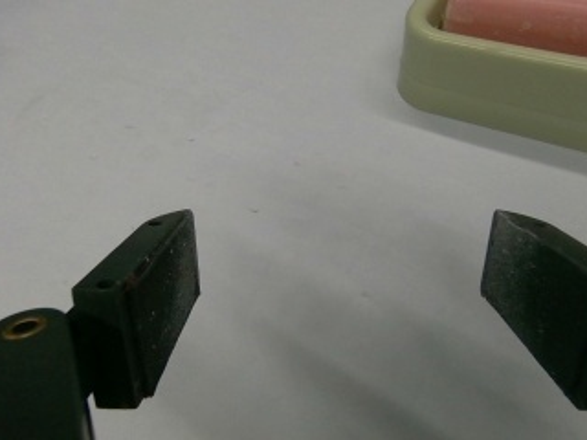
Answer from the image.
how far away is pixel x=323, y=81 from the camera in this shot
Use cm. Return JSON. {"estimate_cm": 19.1}
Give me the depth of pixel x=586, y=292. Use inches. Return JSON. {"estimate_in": 2.7}
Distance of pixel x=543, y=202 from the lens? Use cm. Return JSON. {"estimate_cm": 13.6}
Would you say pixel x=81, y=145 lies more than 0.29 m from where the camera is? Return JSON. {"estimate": false}
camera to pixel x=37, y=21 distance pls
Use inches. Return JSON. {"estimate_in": 11.0}
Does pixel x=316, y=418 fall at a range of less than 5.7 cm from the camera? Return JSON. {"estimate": false}
